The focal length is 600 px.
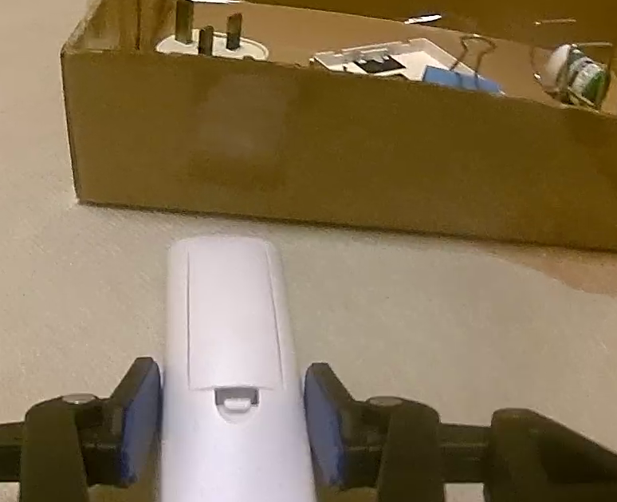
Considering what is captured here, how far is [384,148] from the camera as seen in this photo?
7.75 inches

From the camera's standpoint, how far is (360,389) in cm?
17.6

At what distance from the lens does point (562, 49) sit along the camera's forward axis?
12.81 inches

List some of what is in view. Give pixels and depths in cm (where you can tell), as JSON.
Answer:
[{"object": "white remote", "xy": [229, 316], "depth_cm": 15.1}, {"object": "open cardboard box", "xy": [408, 156], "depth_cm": 20.0}, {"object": "white plug", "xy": [210, 43]}]

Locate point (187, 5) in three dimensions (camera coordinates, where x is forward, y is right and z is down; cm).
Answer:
(26.0, -5.5, -11.6)

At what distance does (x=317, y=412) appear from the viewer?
0.123 metres

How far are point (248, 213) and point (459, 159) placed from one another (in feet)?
0.258

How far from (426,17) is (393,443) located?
0.347 meters

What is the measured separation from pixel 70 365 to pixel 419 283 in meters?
0.122

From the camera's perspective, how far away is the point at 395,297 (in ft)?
0.672

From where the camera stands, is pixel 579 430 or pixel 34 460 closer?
pixel 34 460

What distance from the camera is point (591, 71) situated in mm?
314

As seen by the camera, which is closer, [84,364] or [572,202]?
[84,364]

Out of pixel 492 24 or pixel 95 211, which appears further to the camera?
pixel 492 24

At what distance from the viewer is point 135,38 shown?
25.9cm

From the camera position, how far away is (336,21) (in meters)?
0.363

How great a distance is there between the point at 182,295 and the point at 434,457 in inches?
3.55

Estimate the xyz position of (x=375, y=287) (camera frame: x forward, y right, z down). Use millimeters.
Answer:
(206, 24, 13)
